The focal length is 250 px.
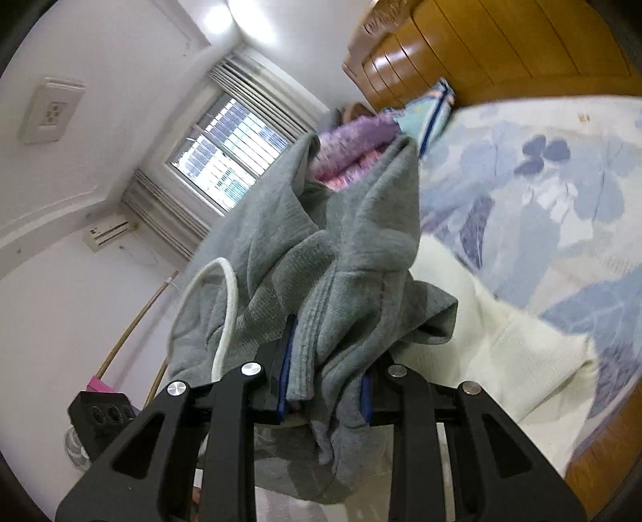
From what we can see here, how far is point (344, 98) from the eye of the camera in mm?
2092

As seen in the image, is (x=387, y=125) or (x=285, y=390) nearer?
(x=285, y=390)

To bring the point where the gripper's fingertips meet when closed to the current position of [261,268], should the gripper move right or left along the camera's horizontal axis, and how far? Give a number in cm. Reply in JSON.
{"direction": "left", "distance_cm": 2.8}

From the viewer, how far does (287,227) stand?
11.3 centimetres

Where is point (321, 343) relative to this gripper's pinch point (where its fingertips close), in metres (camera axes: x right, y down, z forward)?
(-0.001, -0.006, -0.039)

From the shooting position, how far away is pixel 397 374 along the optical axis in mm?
75

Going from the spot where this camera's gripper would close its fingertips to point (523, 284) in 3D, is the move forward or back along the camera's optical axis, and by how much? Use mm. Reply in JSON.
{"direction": "forward", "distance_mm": 134}

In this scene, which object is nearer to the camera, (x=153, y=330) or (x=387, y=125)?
(x=387, y=125)

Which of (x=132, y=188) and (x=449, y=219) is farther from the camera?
(x=132, y=188)

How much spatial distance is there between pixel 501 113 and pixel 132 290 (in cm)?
340.0

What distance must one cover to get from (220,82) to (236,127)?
70.4 cm

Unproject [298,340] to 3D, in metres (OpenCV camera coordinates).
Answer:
(-0.008, 0.030, 0.093)

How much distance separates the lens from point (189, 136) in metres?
2.82

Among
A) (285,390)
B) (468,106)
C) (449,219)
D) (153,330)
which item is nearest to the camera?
(285,390)

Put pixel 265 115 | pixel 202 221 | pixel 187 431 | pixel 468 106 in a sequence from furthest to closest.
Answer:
pixel 202 221 > pixel 265 115 > pixel 468 106 > pixel 187 431

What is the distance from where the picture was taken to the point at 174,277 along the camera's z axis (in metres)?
2.76

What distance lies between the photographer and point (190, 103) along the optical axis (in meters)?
2.57

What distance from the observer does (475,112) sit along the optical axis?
61.2 centimetres

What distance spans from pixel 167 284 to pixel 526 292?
3139 millimetres

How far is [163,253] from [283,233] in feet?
12.47

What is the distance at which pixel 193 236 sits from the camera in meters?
3.10

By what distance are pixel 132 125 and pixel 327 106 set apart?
8.066ft

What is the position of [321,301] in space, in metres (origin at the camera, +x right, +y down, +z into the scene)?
(0.000, 0.015, 0.098)

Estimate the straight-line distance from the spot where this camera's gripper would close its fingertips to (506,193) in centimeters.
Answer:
47.3

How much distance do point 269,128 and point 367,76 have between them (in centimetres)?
196.3

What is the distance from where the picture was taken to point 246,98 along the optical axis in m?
2.54

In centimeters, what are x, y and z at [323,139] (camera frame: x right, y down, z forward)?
(1.1, -45.5, 83.2)
